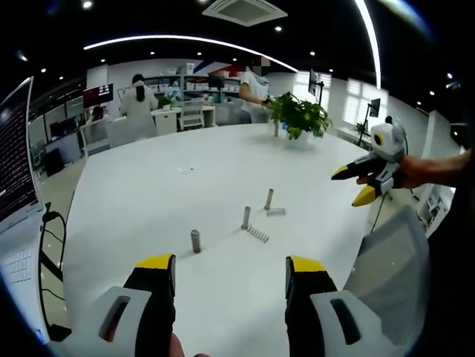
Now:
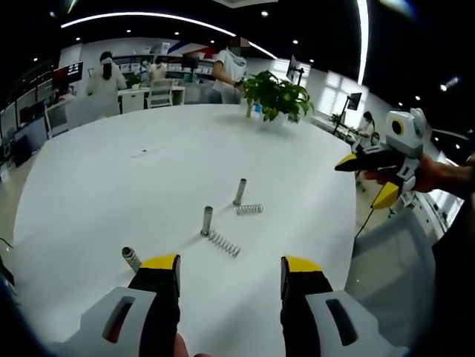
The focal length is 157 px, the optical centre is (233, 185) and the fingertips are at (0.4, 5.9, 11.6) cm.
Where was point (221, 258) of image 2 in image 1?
[255, 243]
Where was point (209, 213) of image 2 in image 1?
[248, 211]
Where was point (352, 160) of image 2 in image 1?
[344, 170]
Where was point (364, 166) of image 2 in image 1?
[356, 174]
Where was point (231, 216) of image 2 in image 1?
[262, 216]
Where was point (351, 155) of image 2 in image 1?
[344, 167]
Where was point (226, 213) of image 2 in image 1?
[259, 214]
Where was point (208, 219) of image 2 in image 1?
[247, 216]
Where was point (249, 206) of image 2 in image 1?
[275, 209]
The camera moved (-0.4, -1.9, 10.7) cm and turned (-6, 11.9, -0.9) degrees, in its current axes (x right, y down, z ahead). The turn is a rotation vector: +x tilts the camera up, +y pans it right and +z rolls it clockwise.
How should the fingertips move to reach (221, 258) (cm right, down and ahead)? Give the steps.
Match in image 1: (255, 243)
Lens distortion: small
With the camera's turn undone = (255, 243) rotated by (6, -11.9, 0.9) degrees = (221, 225)
Shift in y = 225 - 258 = -33 px
Pixels from centre = 225 - 185 = 40 px
Depth = (focal length * move down - pixels from centre * move ahead) / shift = (157 * (-1.9) - 40 * 10.7) / (-33) = (-298.3 - 428) / (-33) = -726.3 / (-33) = 22.0 cm
Right of the camera ≈ -1.8 cm
Down from the camera ≈ 11.0 cm
From the fingertips = (right, down, depth) - fingertips = (-1.8, 11.0, 22.0) - (0.4, 5.9, 11.6) = (-2.2, 5.1, 10.4) cm
Between the fingers? no
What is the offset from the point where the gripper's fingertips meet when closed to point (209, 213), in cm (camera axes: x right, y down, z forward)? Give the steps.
Match in image 1: (248, 211)
Lens distortion: small
With the camera's turn undone = (248, 211) rotated by (6, -11.9, 0.9) degrees = (215, 194)
Shift in y = 194 - 213 = -19 px
Pixels from centre = 194 - 185 = 9 px
Depth = (focal length * move down - pixels from centre * move ahead) / shift = (157 * (-1.9) - 9 * 10.7) / (-19) = (-298.3 - 96.3) / (-19) = -394.6 / (-19) = 20.8 cm
Right of the camera = (x - centre x) * depth / focal length = (209 - 233) * 20.8 / 157 = -3.2 cm
Down from the camera = (y - centre y) * depth / focal length = (213 - 185) * 20.8 / 157 = 3.7 cm
From the fingertips = (right, down, depth) - fingertips = (-3.2, 3.7, 20.8) - (0.4, 5.9, 11.6) = (-3.6, -2.2, 9.2) cm
Between the fingers? no
